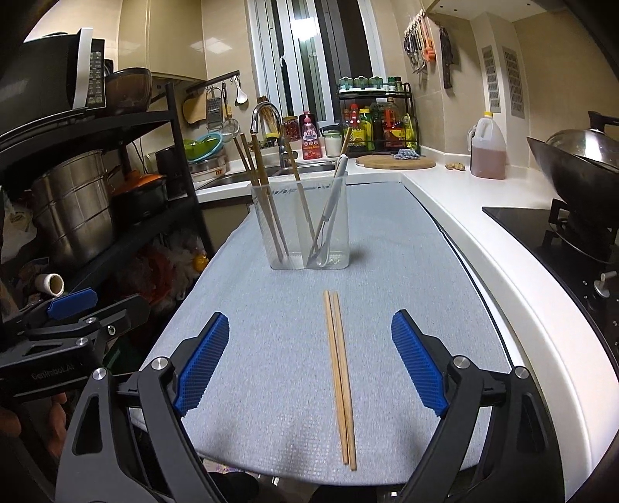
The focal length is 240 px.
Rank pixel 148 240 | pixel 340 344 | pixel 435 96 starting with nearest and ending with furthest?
pixel 340 344, pixel 148 240, pixel 435 96

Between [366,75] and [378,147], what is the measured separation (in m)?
0.507

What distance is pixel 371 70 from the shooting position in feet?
3.504

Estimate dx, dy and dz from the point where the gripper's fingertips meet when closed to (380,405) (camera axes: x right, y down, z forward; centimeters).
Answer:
(6.6, 10.8, 5.5)

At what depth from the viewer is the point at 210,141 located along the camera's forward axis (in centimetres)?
112.1

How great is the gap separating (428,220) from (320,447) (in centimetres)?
49.2

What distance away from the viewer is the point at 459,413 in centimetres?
4.9

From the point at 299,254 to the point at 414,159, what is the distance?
0.773 meters

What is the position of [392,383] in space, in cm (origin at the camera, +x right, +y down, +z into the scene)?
(8.4, 13.1, 20.3)

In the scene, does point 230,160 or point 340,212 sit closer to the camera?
point 340,212

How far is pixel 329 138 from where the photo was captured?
1.193m

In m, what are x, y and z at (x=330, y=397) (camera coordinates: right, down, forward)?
(0.021, 0.141, 0.203)

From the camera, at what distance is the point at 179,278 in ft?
2.928

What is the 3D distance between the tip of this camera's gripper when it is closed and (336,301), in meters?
0.201

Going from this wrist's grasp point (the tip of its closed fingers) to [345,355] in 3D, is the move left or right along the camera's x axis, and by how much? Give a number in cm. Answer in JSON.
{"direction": "right", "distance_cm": 3.9}

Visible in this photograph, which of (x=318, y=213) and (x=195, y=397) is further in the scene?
(x=318, y=213)

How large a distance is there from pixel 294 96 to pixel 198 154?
68.1 cm

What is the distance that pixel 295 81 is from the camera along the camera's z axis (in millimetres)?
1183

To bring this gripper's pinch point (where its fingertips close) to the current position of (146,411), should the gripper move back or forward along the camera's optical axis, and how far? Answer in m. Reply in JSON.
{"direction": "back", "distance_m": 0.081}

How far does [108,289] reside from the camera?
0.579 meters

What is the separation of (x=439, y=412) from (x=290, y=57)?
5.427 ft

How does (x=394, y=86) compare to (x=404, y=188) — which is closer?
(x=404, y=188)

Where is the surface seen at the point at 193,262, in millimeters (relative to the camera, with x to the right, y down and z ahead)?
(-526, 43, 990)

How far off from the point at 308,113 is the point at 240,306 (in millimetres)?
1189

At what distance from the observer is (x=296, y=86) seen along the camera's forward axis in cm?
120.2

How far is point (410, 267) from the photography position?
0.362 m

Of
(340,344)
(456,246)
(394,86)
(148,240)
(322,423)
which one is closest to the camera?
(322,423)
